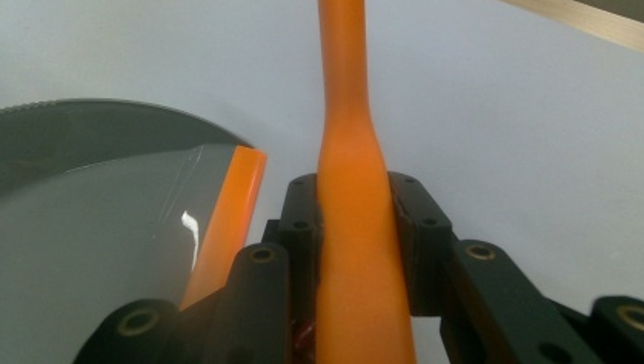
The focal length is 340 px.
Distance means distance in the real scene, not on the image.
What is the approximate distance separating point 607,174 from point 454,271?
0.605 ft

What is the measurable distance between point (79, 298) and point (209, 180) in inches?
2.96

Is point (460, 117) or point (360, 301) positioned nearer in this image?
point (360, 301)

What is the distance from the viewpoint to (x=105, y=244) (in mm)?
153

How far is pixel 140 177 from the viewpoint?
17.5 centimetres

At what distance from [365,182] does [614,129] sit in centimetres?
20.7

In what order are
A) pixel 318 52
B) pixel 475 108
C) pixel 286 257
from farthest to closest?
pixel 318 52
pixel 475 108
pixel 286 257

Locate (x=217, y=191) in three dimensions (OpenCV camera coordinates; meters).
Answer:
(-0.054, 0.005, 0.172)

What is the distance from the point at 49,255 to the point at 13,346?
0.120 ft

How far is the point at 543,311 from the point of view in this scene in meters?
0.05

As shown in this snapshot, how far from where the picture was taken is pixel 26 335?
0.13 m

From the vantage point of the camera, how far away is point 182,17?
26.1cm

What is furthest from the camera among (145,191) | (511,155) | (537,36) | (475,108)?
(537,36)

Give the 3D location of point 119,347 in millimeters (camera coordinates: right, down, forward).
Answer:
(-31, 25, 51)

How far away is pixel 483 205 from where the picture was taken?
6.86 inches

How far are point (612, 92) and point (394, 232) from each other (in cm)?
24.4

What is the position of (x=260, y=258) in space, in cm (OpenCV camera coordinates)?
(-1.3, 1.7, 7.2)

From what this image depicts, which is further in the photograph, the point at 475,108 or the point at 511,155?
the point at 475,108

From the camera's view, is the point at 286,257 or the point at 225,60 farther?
the point at 225,60

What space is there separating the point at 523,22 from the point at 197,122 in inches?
10.71

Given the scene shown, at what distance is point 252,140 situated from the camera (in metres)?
0.19

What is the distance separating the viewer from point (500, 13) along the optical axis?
0.28 m

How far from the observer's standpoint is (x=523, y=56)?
9.82 inches
